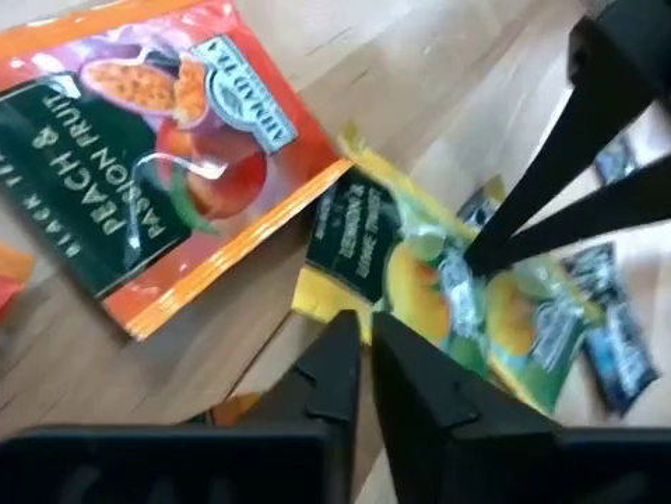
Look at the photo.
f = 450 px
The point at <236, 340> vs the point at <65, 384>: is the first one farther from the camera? yes
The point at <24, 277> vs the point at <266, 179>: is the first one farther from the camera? no
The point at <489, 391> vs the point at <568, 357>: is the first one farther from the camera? no
